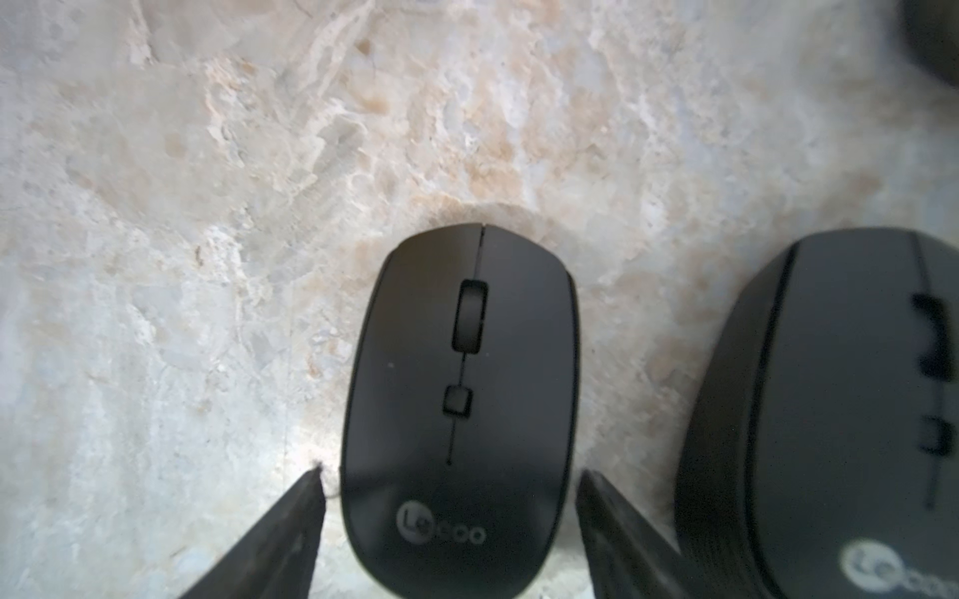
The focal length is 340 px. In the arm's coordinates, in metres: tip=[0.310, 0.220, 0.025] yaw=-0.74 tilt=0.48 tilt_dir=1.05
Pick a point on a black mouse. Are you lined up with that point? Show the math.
Black mouse: pixel (460, 404)
Spot straight below the gripper: (465, 491)
Gap right in the image ~ 0.001 m
Gap up in the image ~ 0.028 m
Image right, in the arm's axes = (cos(yaw), sin(yaw)) = (cos(-0.74), sin(-0.74)) = (0.738, -0.674)
Image up, in the arm's axes = (-sin(yaw), cos(yaw)) = (0.674, 0.738)
Move = gap right * image right + gap up * image up = 0.001 * (0.738, -0.674) + 0.028 * (0.674, 0.738) = (0.020, 0.020) m
Goal = tip + move = (0.310, 0.220) + (0.020, 0.020) = (0.330, 0.240) m
Distance to move = sqrt(0.020**2 + 0.020**2) = 0.028 m
Lined up (within 0.02 m)? 0.028 >= 0.02, so no
